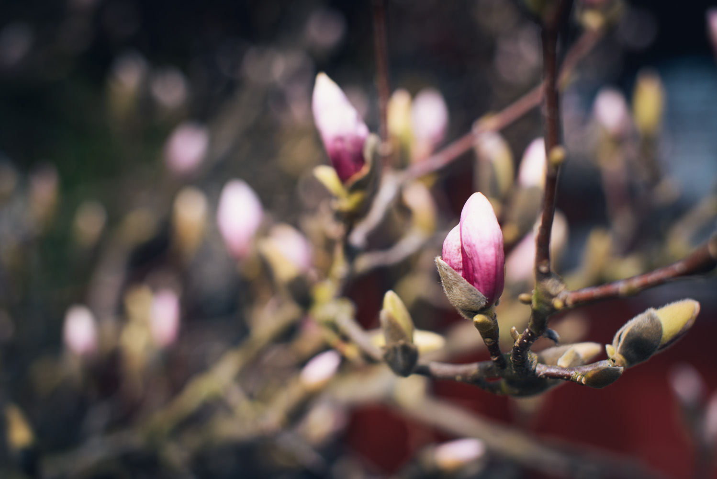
Please estimate the real-world length of the hairy bud sheath at [473, 259], taking its longest visible dimension. Tell me briefly. Roughly 0.051 m at its longest.
Give your best guess for how wide the hairy bud sheath at [473, 259] is. Tell me briefly. About 0.028 m across.
Not the pixel distance, the real one: how far is the hairy bud sheath at [473, 259] from the thin branch at [550, 148]? Answer in a sentence. It comes to 0.056 m.
the depth at the thin branch at [550, 148]? Answer in a sentence. It's roughly 0.203 m from the lens.
Need depth of the hairy bud sheath at [473, 259] from the camera. Tell me briefly. Maybe 0.235 m.
